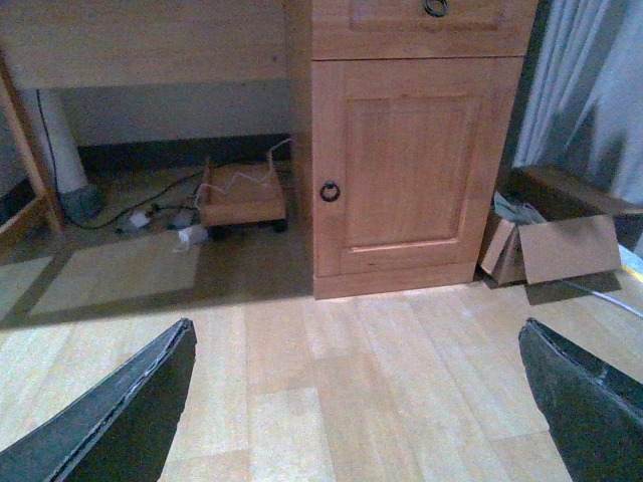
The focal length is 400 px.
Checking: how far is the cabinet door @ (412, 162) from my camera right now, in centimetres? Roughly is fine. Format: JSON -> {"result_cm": 82}
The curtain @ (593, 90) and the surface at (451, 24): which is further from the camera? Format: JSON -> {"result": "curtain @ (593, 90)"}
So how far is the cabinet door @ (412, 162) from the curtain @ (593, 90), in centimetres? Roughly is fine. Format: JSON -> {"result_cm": 56}
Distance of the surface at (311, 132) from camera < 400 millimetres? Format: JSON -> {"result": false}
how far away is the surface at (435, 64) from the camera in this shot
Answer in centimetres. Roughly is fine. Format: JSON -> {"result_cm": 73}
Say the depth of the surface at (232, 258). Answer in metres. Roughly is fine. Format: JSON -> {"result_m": 1.14}
